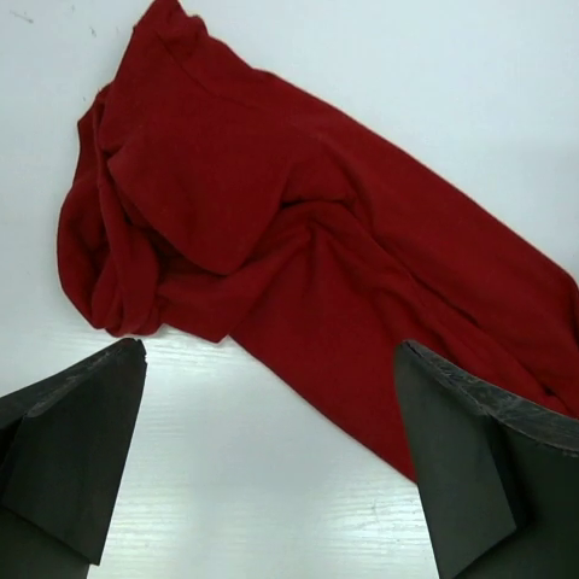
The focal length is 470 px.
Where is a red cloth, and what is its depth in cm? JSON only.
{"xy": [232, 208], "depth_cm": 34.9}
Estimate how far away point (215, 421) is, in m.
0.35
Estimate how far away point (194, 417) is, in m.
0.35
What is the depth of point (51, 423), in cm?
9.2
